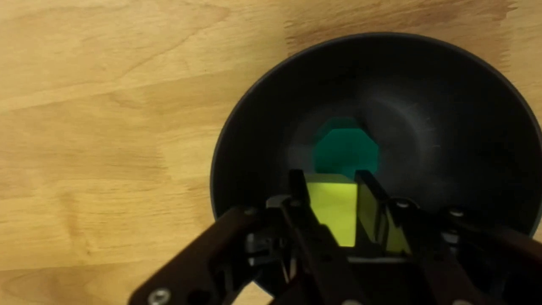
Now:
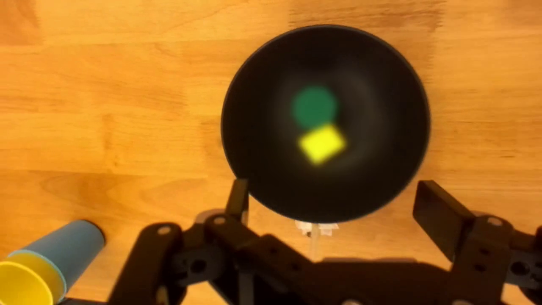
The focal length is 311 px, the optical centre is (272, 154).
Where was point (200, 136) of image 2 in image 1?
[189, 205]
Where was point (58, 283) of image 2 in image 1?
out of view
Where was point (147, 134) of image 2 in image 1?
[121, 211]
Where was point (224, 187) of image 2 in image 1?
hidden
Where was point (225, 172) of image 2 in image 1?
hidden
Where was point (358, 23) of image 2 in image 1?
[387, 23]
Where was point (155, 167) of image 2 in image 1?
[139, 250]
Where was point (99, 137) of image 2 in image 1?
[62, 223]
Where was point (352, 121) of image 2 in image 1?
[396, 159]
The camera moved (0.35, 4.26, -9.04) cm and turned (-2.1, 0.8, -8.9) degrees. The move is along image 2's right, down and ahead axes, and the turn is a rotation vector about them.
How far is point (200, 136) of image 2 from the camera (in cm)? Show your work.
In image 1: (189, 205)
Lens distortion: small
With the camera's turn undone = (189, 205) rotated by (2.1, -0.8, 8.9) degrees = (179, 180)
Shift in y = 180 - 136 = 44 px
Pixels from centre = 180 - 154 = 26 px
Depth = (focal length * move down - pixels from centre * move ahead) / shift = (311 * 4.26 - 26 * (-9.04)) / 44 = (1324.86 - (-235.04)) / 44 = 1559.9 / 44 = 35.5 cm
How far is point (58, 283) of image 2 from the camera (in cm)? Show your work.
In image 1: out of view, so can't triangulate
Depth by eye ~ 34.8 cm
